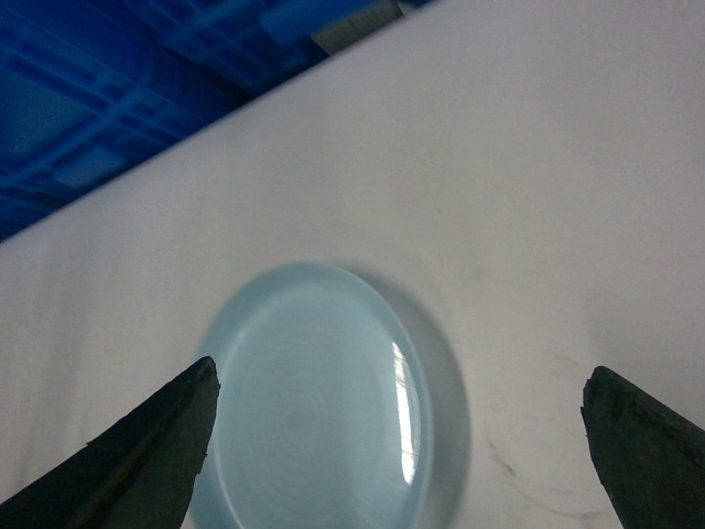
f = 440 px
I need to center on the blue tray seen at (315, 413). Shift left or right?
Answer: left
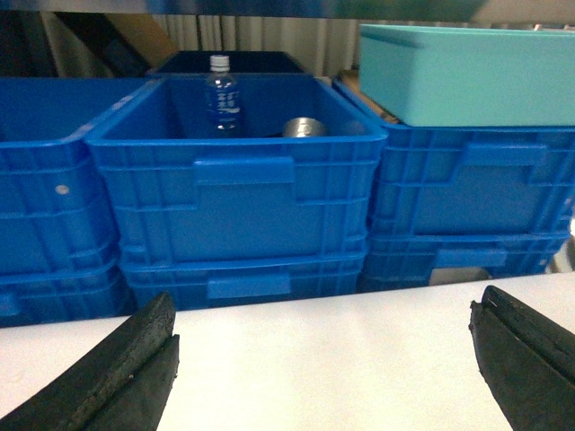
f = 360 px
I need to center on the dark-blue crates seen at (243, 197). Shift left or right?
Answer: left
